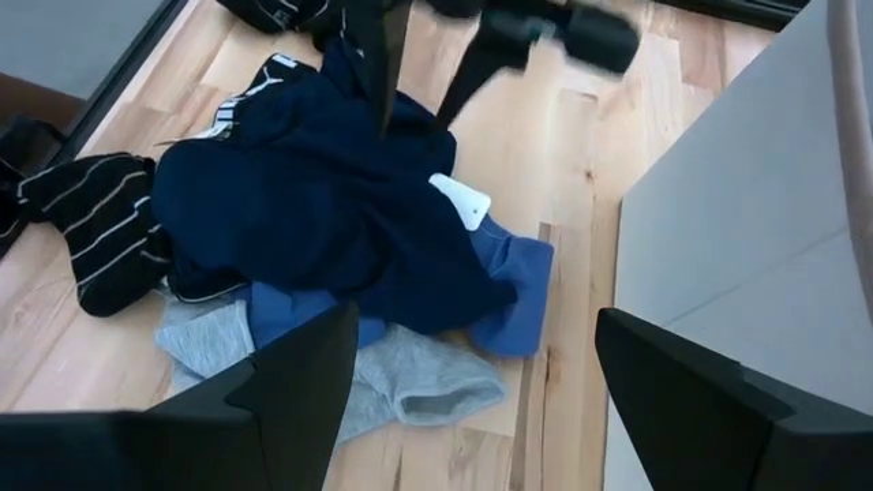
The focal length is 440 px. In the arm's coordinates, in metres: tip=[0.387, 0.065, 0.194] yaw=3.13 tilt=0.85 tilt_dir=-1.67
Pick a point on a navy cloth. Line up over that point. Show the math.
Navy cloth: at (298, 203)
Spot straight below the gripper: (425, 416)
Gap right in the image ≈ -0.089 m
Gap up in the image ≈ 0.127 m
Image right, in the arm's axes = (cos(yaw), sin(yaw)) = (cos(3.13), sin(3.13)) = (-1.000, 0.012)
Image up, in the arm's axes = (-sin(yaw), cos(yaw)) = (-0.012, -1.000)
Move = gap right * image right + gap up * image up = -0.089 * (-1.000, 0.012) + 0.127 * (-0.012, -1.000) = (0.087, -0.128) m
New position = tip + move = (0.387, 0.065) + (0.087, -0.128) = (0.474, -0.063) m
Length of the move = sqrt(0.087^2 + (-0.128)^2) = 0.155 m
Lined up before moving (within 0.02 m)? 0.155 >= 0.02, so no
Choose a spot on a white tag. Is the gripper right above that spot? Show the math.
White tag: at (471, 202)
Spot straight below the gripper: (425, 416)
Gap right in the image ≈ 0.032 m
Gap up in the image ≈ 0.157 m
Image right, in the arm's axes = (cos(yaw), sin(yaw)) = (cos(3.13), sin(3.13)) = (-1.000, 0.012)
Image up, in the arm's axes = (-sin(yaw), cos(yaw)) = (-0.012, -1.000)
Move = gap right * image right + gap up * image up = 0.032 * (-1.000, 0.012) + 0.157 * (-0.012, -1.000) = (-0.034, -0.157) m
New position = tip + move = (0.387, 0.065) + (-0.034, -0.157) = (0.353, -0.092) m
Length of the move = sqrt((-0.034)^2 + (-0.157)^2) = 0.161 m
Lined up (within 0.02 m)? 0.161 >= 0.02, so no
